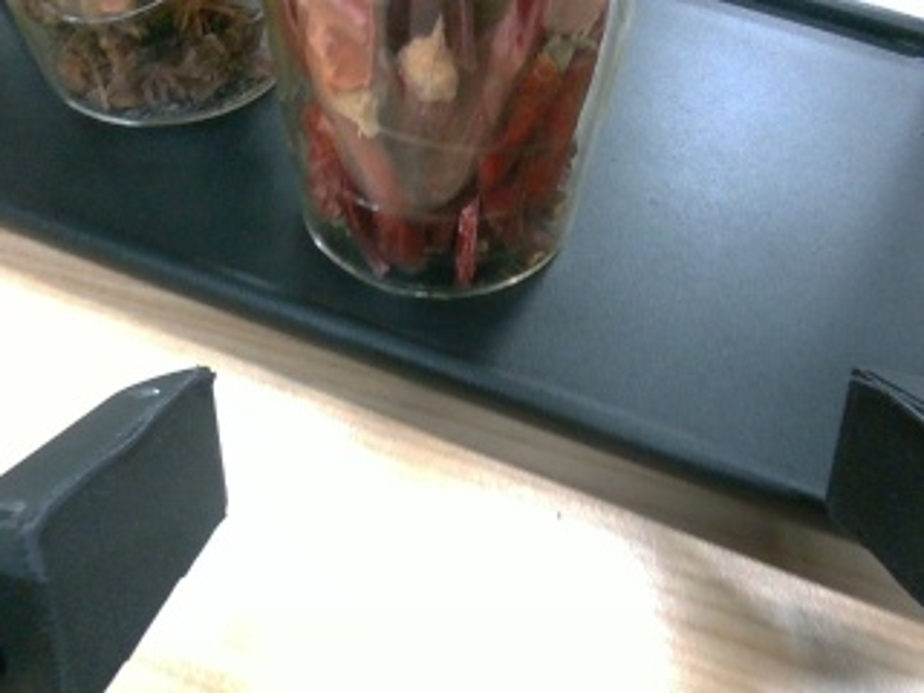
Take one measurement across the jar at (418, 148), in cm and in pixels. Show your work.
Physical size ≈ 5.7 cm
Edges: (293, 148), (587, 148)
Apparent size = 587 - 293 = 294 px
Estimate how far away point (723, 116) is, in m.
0.180
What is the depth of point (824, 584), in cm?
11.3
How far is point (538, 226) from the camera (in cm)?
12.9
